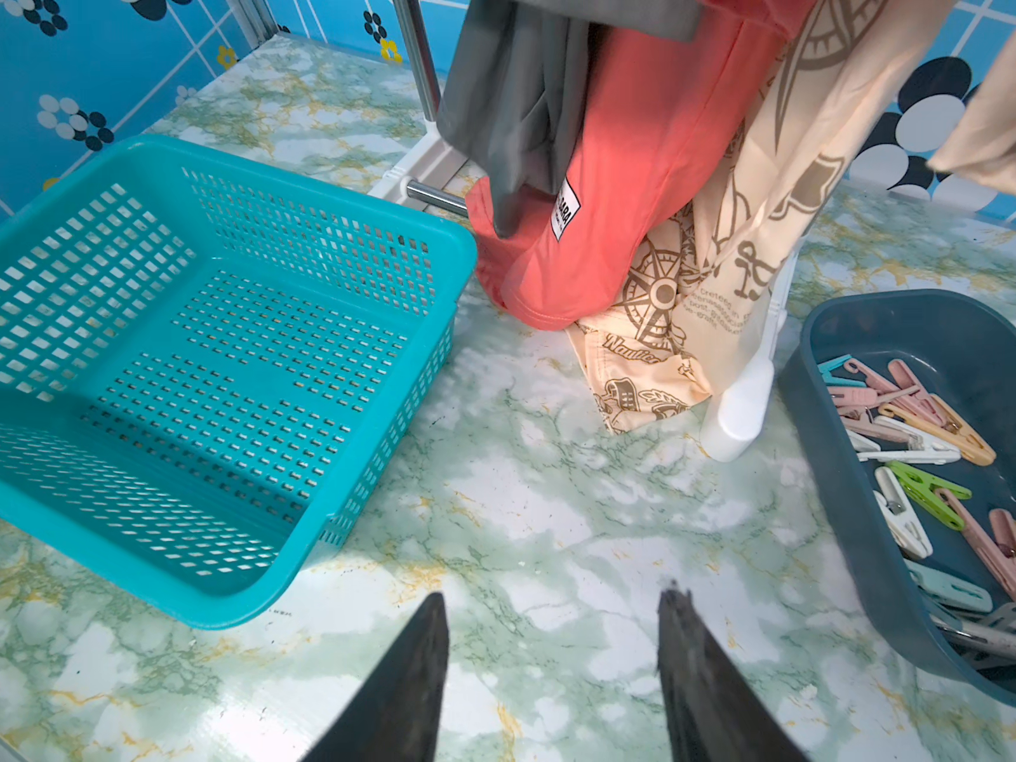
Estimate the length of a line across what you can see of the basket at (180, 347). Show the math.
Real span ≈ 27.4 cm
Edges: (55, 547), (266, 165)
Span in pixels = √((266 − 55)² + (547 − 165)²) = 436 px
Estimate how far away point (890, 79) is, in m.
0.14
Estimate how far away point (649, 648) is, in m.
0.28
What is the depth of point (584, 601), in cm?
29.4
